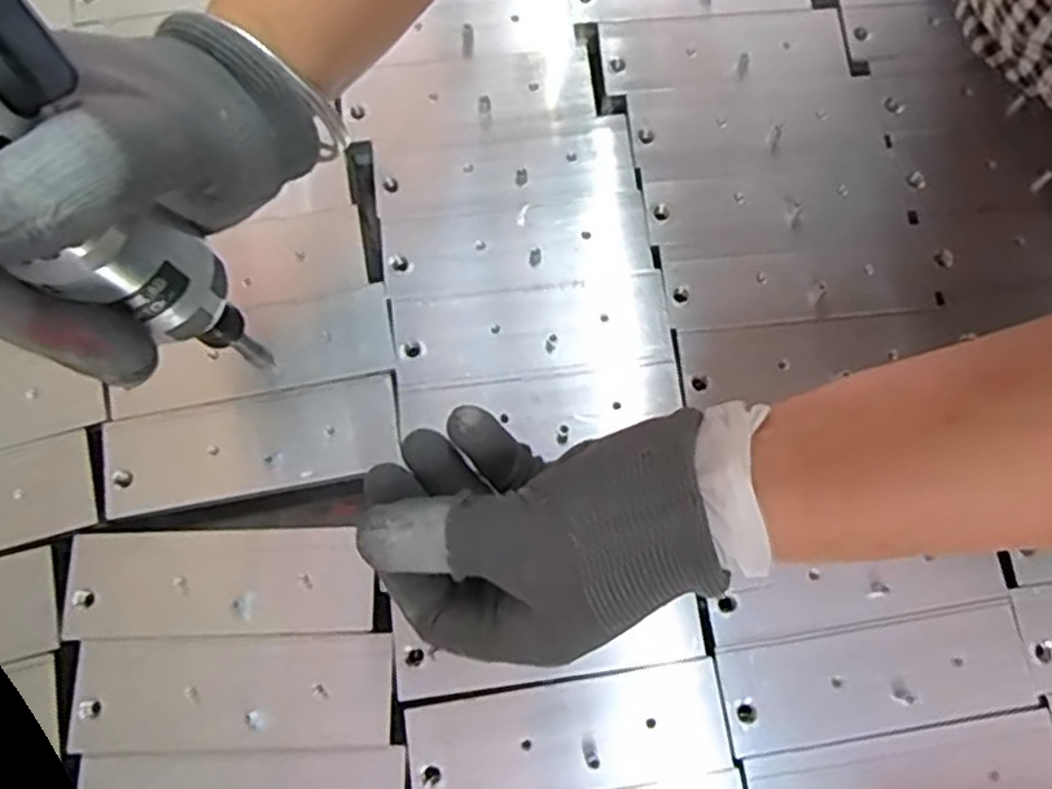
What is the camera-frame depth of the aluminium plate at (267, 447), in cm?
33.9
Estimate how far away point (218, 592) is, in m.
0.321
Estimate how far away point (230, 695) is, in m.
0.307
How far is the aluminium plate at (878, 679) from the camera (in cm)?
32.0
